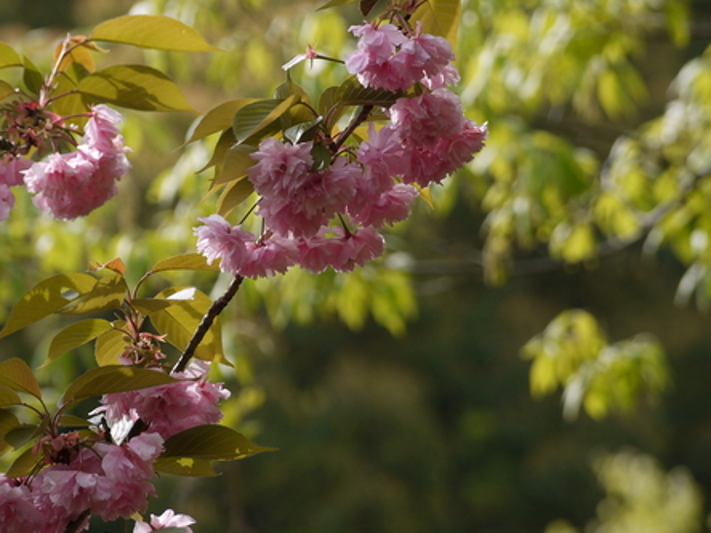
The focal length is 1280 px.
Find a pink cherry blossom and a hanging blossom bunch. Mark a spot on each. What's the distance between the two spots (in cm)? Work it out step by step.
Pink cherry blossom: at (167, 404), depth ≈ 57.5 cm
Hanging blossom bunch: at (353, 175), depth ≈ 53.9 cm
Offset in the image plane ≈ 13.2 cm
Depth offset = 57.5 - 53.9 = 3.6 cm
Total distance = √(offset in the image plane² + depth offset²) = √(13.2² + 3.6²) = 13.7 cm
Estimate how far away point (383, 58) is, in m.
0.53
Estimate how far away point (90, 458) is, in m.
0.56
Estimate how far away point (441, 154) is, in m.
0.56
